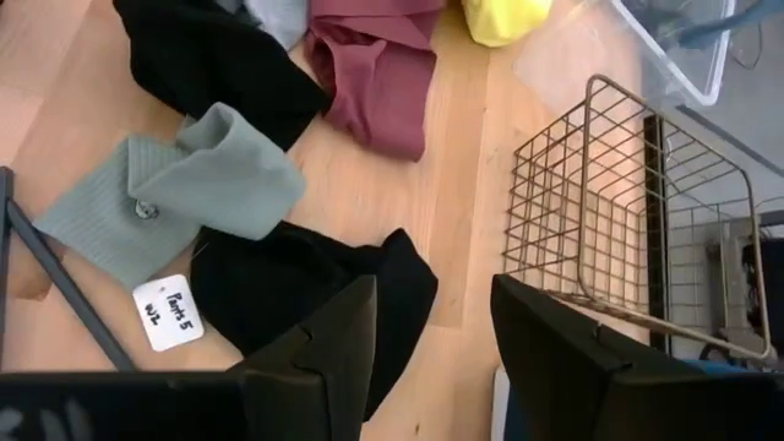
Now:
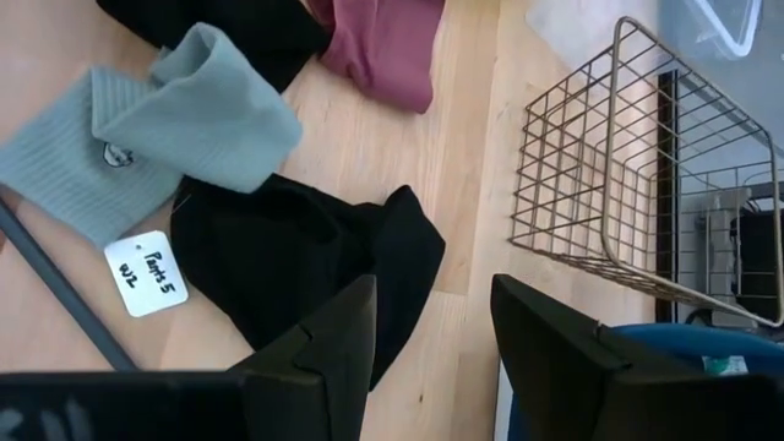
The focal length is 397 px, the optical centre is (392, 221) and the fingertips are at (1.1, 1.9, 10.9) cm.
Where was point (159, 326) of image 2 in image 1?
[178, 359]
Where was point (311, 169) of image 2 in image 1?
[315, 215]
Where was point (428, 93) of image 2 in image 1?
[421, 145]
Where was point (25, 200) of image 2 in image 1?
[69, 250]
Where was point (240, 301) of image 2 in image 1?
[249, 337]
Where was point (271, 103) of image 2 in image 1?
[279, 164]
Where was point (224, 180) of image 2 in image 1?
[237, 230]
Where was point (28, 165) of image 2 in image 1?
[74, 220]
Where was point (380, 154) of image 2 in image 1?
[378, 200]
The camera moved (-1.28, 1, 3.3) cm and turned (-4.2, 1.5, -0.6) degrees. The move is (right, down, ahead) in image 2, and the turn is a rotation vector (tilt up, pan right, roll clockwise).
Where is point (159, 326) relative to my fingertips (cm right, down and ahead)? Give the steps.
In image 1: (178, 359)
Lens distortion: small
Corrected for the turn = (178, 359) rotated by (4.2, -1.5, 0.6) degrees = (168, 327)
Shift in x = 168 - 159 = 9 px, too small to triangulate
Depth: about 25.2 cm
Right of the camera: about -14.9 cm
Down from the camera: about 6.8 cm
Offset = (right, down, depth) - fingertips = (-14.9, 6.8, 25.2) - (1.1, 1.9, 10.9) = (-16.0, 4.9, 14.3) cm
Would the fingertips close on that exact spot? no
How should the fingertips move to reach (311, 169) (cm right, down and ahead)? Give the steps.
In image 1: (315, 215)
Lens distortion: small
Corrected for the turn = (315, 215) rotated by (4.2, -1.5, 0.6) degrees = (304, 185)
Shift in y = 185 - 169 = 16 px
Pixels from centre = 185 - 221 = -36 px
Depth = (focal length * move down - pixels from centre * move ahead) / shift = (397 * 1 - (-36) * 3.3) / 16 = (397 - (-118.8)) / 16 = 515.8 / 16 = 32.2 cm
Right of the camera = (x - centre x) * depth / focal length = (311 - 392) * 32.2 / 397 = -6.6 cm
Down from the camera = (y - centre y) * depth / focal length = (169 - 221) * 32.2 / 397 = -4.2 cm
Offset = (right, down, depth) - fingertips = (-6.6, -4.2, 32.2) - (1.1, 1.9, 10.9) = (-7.7, -6.1, 21.3) cm
Would the fingertips close on that exact spot? no
